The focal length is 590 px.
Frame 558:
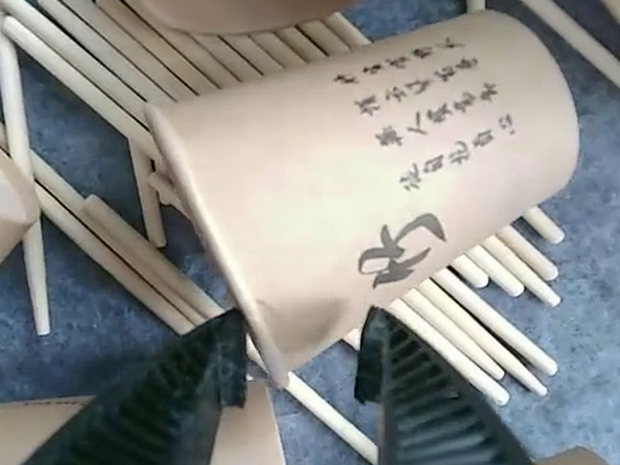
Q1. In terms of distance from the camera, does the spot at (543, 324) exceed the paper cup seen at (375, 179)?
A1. Yes

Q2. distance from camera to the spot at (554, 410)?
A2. 8.5 inches

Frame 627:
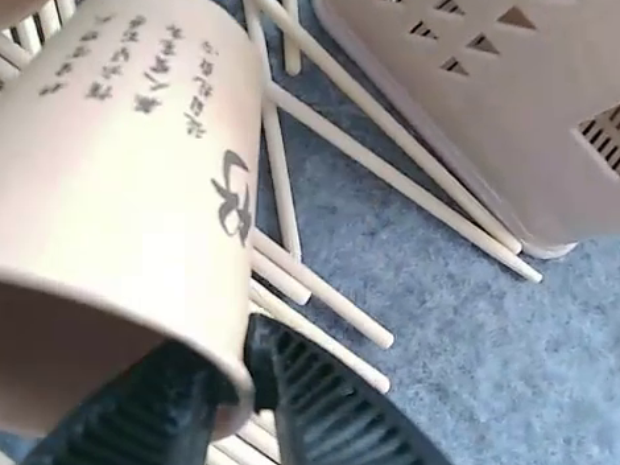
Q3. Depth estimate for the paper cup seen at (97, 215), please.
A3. 3.7 inches

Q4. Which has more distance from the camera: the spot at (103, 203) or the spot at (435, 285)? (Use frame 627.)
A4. The spot at (435, 285)

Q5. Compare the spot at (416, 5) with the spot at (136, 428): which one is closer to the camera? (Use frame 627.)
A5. The spot at (136, 428)

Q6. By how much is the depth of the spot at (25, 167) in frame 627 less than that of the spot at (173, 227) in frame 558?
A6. 3.7 inches

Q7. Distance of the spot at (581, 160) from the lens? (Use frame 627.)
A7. 7.3 inches

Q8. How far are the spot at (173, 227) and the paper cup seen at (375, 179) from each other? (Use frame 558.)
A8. 3.2 inches

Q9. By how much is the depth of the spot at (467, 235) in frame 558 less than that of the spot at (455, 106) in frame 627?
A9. 2.2 inches

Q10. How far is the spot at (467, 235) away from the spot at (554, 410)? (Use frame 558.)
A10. 3.9 inches

